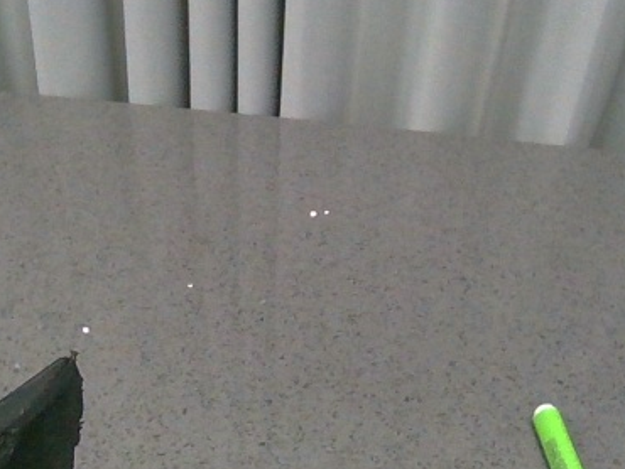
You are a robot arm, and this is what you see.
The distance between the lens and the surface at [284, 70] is 71 centimeters.
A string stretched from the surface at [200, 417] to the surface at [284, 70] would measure 43 centimeters.
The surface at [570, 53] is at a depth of 68 centimeters.
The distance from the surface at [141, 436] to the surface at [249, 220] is 23 centimeters.
